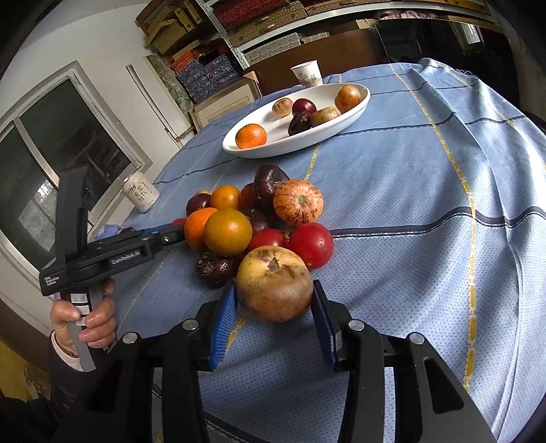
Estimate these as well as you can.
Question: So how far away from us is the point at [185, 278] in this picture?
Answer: Roughly 201 mm.

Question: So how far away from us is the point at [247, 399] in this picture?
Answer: Roughly 92 mm.

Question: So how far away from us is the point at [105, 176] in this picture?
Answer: Roughly 1075 mm.

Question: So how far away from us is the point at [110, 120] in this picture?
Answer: Roughly 991 mm.

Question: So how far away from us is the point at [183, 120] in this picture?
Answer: Roughly 1459 mm.

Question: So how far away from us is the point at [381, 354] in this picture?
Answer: Roughly 56 mm.

